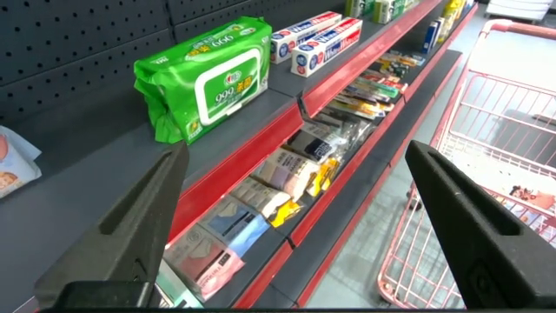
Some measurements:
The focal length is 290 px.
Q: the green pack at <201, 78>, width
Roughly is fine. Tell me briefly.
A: It measures about 4 in.
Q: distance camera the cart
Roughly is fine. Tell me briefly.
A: The cart sits about 75 in away.
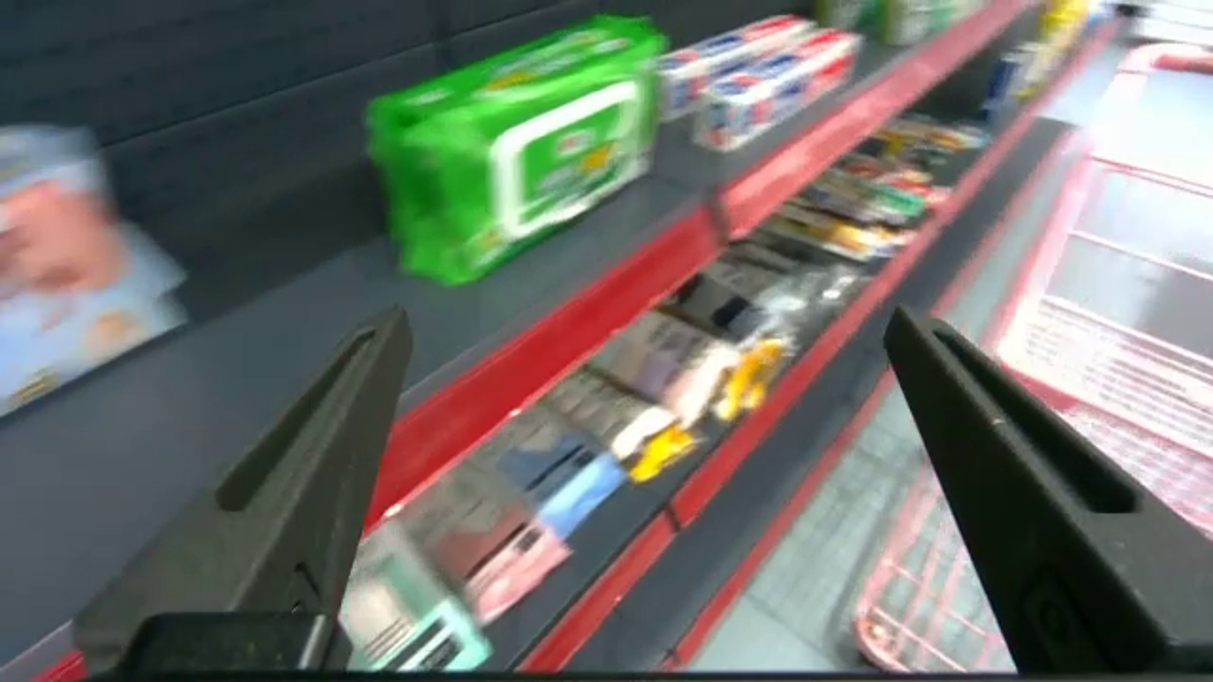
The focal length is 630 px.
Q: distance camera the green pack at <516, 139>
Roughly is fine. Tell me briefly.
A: The green pack at <516, 139> sits about 14 in away.
